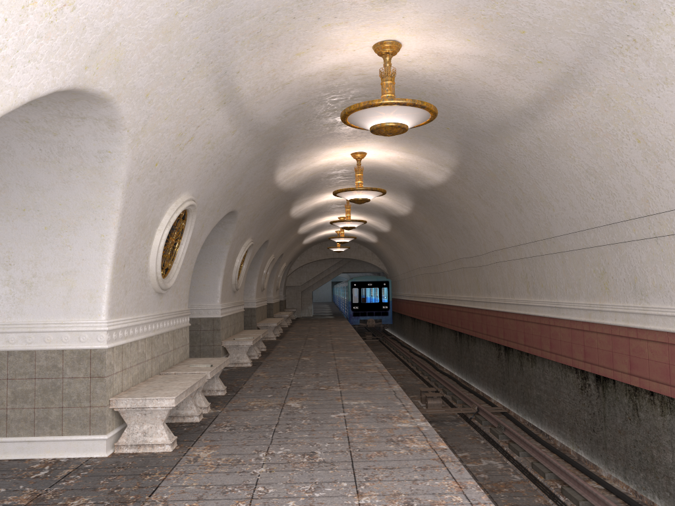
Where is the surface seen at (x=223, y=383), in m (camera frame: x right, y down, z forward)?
(-1.66, 1.90, 8.48)

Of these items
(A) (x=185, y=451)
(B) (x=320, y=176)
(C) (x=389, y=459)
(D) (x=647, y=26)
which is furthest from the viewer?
(B) (x=320, y=176)

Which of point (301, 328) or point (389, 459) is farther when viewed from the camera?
point (301, 328)

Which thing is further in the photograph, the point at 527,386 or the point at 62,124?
the point at 527,386

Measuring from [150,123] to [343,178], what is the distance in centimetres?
857

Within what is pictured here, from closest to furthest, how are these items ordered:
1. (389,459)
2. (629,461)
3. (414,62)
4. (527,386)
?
(389,459)
(414,62)
(629,461)
(527,386)

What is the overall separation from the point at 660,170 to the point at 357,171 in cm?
601

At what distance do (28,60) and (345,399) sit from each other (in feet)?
19.1

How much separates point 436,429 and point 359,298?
1818 centimetres

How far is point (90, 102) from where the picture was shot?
4.20 meters

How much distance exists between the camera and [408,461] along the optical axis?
497 centimetres

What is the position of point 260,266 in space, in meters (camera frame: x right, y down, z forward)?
(-2.27, 0.40, 17.27)

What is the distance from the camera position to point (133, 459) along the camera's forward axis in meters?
5.19

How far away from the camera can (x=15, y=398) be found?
5.32 metres

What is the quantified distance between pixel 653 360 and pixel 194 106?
549 centimetres

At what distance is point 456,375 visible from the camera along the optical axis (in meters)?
16.0

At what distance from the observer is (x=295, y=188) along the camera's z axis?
12.7 m

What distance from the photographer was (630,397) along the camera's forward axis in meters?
7.05

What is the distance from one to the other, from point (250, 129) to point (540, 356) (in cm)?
624

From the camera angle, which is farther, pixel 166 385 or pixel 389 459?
pixel 166 385

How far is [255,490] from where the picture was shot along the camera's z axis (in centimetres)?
432

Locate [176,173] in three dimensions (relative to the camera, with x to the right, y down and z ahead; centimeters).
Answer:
(-172, -85, 625)

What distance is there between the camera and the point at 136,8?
11.9 ft
